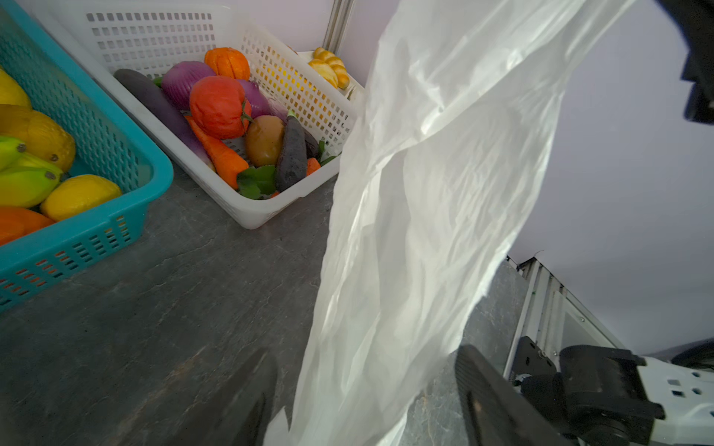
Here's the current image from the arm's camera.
Q1. To line the hand up with the red tomato at (x=218, y=106), how far left or right, and how far up or down, in centimetres?
A1. Left 17.2 cm and up 6.7 cm.

Q2. Tell me the distance from the viewpoint to the dark eggplant at (x=291, y=154). Report lengths in centimetres.
A2. Roughly 34.3 cm.

Q3. The gripper needs to line up with the dark eggplant at (x=291, y=154); what side-to-side move does that take, in centimetres?
A3. Left 9.1 cm.

Q4. How far forward, along the gripper's axis, is the red tomato at (x=218, y=106) from the tips of the jaws, in centimetres?
A4. Roughly 27.7 cm.

